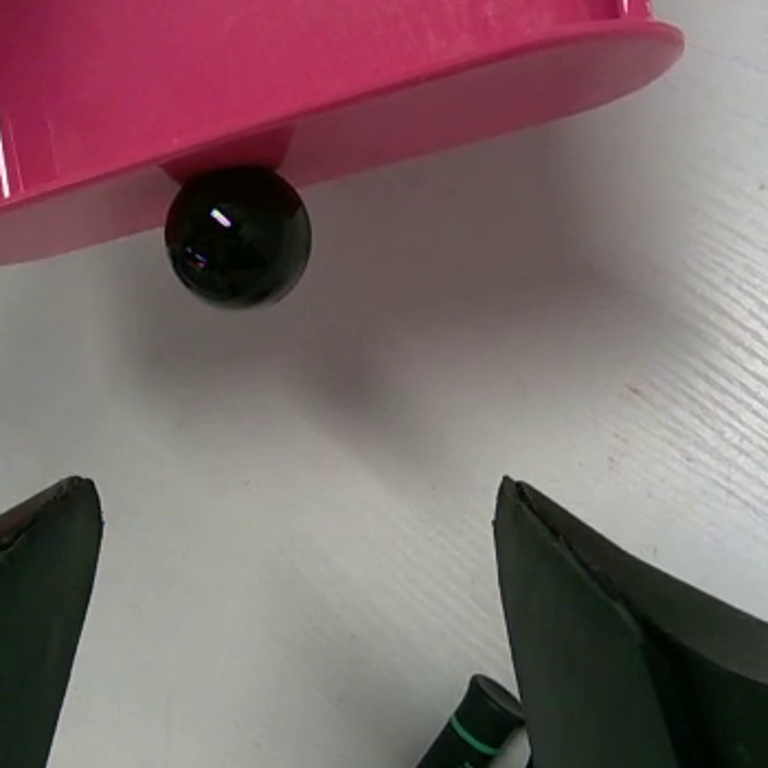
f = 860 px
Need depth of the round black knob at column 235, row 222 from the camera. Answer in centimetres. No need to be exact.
17 centimetres.

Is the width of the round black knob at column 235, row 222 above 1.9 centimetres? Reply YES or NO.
YES.

